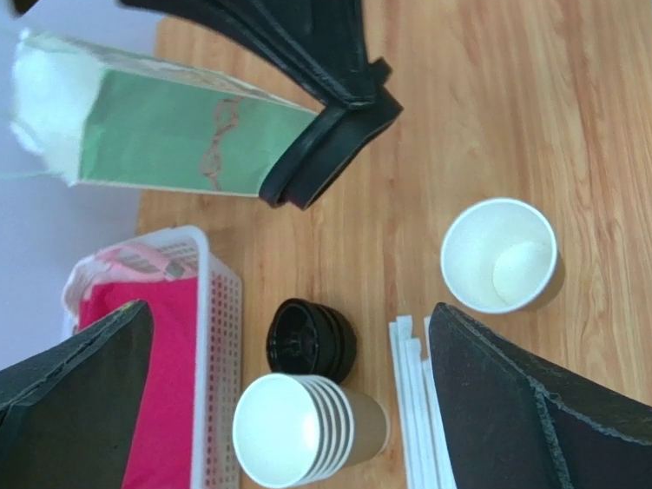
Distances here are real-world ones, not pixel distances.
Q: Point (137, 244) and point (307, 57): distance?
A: around 49 centimetres
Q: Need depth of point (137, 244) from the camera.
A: around 66 centimetres
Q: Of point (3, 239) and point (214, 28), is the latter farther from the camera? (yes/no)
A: no
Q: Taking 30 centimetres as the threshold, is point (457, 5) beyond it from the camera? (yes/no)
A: yes
